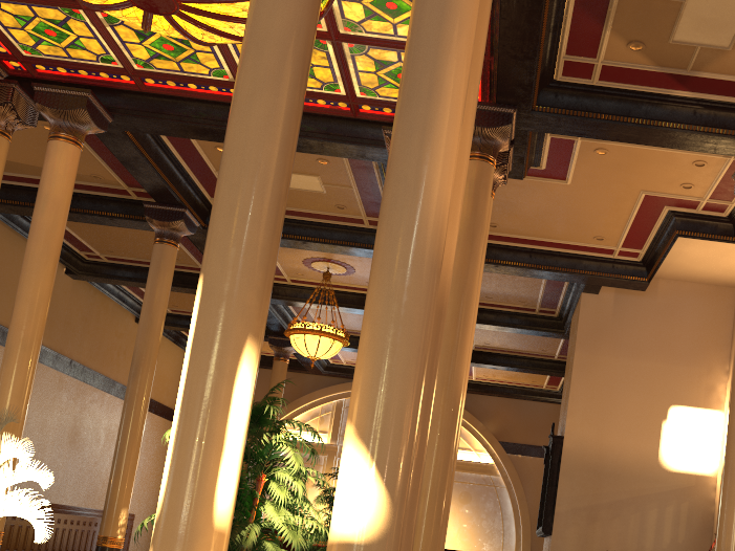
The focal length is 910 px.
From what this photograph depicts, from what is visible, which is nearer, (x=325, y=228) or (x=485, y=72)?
(x=485, y=72)

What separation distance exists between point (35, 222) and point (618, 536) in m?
9.54

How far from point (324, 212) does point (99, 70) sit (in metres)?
4.22

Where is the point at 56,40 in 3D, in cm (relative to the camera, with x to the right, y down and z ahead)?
(-331, -244, 1100)

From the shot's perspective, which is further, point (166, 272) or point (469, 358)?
point (166, 272)

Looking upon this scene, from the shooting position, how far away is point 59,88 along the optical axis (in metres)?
11.4

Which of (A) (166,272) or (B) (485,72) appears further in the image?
(A) (166,272)

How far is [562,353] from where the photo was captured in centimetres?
2096

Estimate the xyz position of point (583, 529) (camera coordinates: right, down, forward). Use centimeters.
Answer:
(352, 408, 1414)

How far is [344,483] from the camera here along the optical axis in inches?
168

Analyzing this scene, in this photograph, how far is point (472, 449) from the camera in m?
25.7

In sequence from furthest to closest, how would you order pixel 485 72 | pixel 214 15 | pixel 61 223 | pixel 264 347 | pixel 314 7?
pixel 264 347, pixel 61 223, pixel 485 72, pixel 214 15, pixel 314 7

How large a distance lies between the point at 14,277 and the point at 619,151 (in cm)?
1169

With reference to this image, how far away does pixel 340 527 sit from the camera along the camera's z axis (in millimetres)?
4191

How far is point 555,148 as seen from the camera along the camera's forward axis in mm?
11201

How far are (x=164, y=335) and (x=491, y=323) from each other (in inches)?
385

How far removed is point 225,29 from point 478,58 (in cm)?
395

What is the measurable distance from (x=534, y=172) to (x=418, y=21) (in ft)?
23.8

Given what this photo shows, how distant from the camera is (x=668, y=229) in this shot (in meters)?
12.7

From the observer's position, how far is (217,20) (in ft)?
29.3

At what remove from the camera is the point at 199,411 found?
4406mm

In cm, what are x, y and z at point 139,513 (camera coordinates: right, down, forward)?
(-593, 630, 2449)

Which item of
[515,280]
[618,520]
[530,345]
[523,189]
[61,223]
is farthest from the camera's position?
[530,345]
